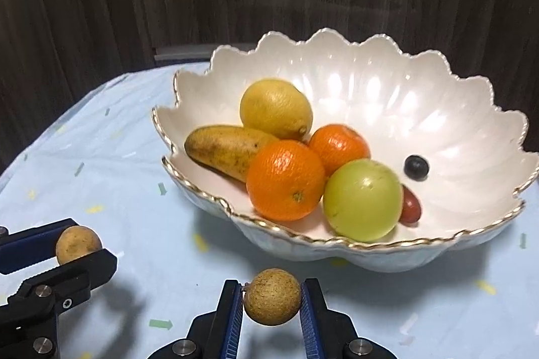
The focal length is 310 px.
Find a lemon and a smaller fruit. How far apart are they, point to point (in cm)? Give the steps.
Lemon: pixel (275, 107), depth ≈ 21.8 cm
Smaller fruit: pixel (272, 300), depth ≈ 10.9 cm
Gap across the image ≈ 10.6 cm
Depth gap = 21.8 − 10.9 = 10.9 cm
Straight-line distance = √(gap across the image² + depth gap²) = √(10.6² + 10.9²) = 15.2 cm
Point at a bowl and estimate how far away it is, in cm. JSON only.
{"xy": [409, 105], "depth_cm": 27.6}
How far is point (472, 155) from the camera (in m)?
0.21
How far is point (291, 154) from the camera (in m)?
0.17
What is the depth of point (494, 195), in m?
0.16
